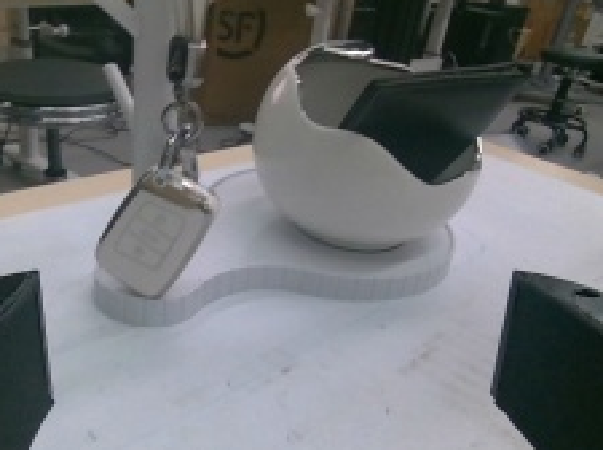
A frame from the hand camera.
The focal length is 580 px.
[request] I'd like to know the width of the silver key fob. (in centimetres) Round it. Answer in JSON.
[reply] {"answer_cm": 4}
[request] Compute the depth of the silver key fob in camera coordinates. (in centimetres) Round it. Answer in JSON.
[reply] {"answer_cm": 27}
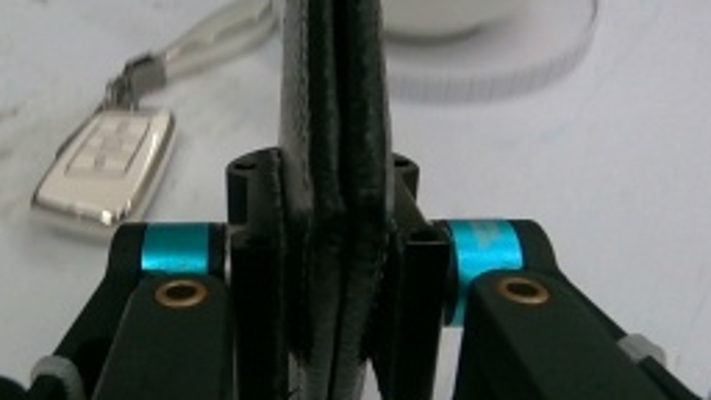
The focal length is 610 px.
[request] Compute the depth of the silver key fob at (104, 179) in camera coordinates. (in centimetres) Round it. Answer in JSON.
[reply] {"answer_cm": 23}
